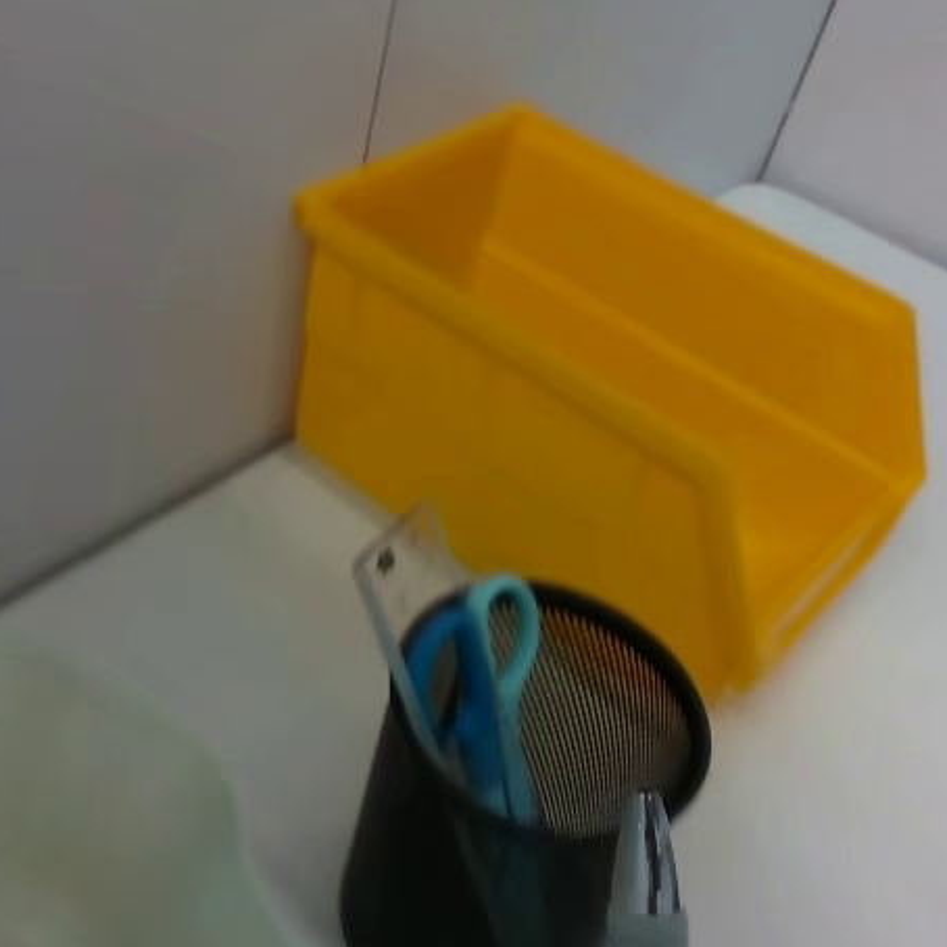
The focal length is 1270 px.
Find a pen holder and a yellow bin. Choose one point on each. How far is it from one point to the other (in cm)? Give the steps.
Pen holder: at (459, 891), depth ~ 32.5 cm
Yellow bin: at (726, 480), depth ~ 38.5 cm
Offset in the image plane ~ 13.6 cm
Depth offset = 38.5 - 32.5 = 6.0 cm
Total distance = sqrt(offset in the image plane**2 + depth offset**2) = sqrt(13.6**2 + 6.0**2) = 14.9 cm
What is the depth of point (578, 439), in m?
0.421
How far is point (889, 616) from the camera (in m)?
0.517
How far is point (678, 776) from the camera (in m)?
0.323
